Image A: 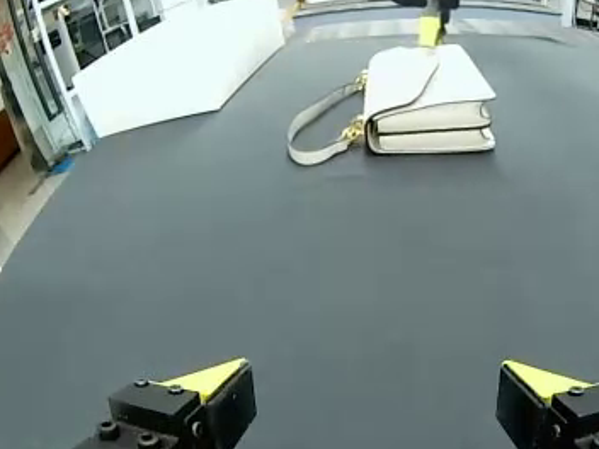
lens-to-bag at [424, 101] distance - 34.7 cm.
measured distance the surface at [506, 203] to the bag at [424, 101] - 14.0 cm.
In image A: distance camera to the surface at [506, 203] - 28.3 cm.
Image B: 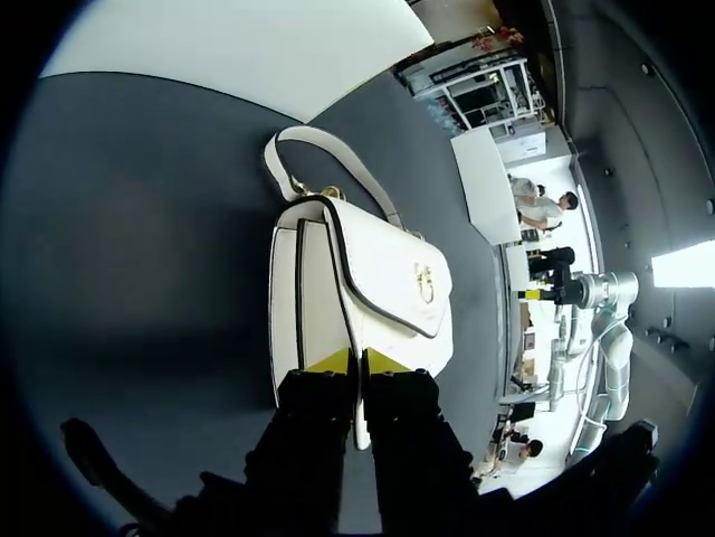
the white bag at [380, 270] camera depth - 12.3 cm.
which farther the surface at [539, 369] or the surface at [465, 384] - The surface at [539, 369].
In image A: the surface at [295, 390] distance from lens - 20.9 cm.
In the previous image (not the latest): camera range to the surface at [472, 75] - 36.5 cm.
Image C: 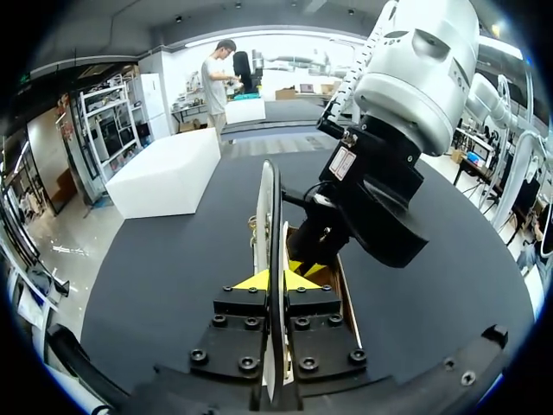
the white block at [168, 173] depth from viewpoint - 40.2 cm.
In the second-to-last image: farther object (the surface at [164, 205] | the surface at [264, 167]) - The surface at [264, 167].
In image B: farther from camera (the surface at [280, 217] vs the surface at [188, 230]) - The surface at [280, 217].
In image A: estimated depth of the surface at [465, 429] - 16.3 cm.
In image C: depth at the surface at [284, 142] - 88.6 cm.
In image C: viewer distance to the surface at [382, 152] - 11.6 cm.
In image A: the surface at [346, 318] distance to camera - 23.9 cm.
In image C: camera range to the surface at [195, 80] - 409.8 cm.
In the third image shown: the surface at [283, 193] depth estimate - 15.4 cm.
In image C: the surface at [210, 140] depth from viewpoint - 63.2 cm.
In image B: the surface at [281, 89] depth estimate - 14.3 cm.
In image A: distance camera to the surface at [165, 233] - 36.0 cm.
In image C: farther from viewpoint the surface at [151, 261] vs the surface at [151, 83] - The surface at [151, 83].
